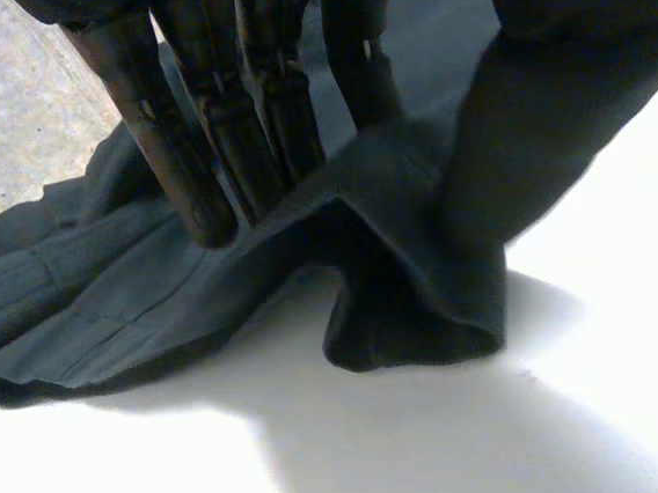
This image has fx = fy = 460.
From where the picture was taken, pixel <61, 76> is about 545 millimetres away.
The estimated depth of pixel <107, 395> from the camera is 169 millimetres.
The segment joining pixel <52, 27> and pixel <14, 159> has a length of 159 millimetres.
Comparing pixel <39, 75> with pixel <79, 469>, the object at greater depth is pixel <39, 75>.
The distance between the camera and pixel <52, 131> comes out to 550 millimetres.
